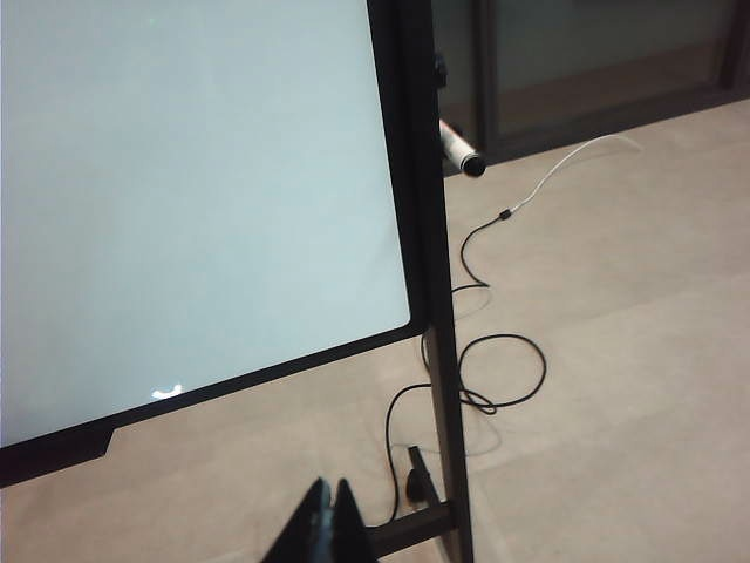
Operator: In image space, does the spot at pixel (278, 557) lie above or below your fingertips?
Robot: below
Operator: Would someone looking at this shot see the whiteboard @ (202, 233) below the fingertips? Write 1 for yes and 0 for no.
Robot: 0
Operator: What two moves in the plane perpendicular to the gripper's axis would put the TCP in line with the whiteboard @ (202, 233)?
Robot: 5.0 inches left, 3.6 inches down
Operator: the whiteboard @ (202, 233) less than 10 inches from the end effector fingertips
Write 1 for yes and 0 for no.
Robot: 0
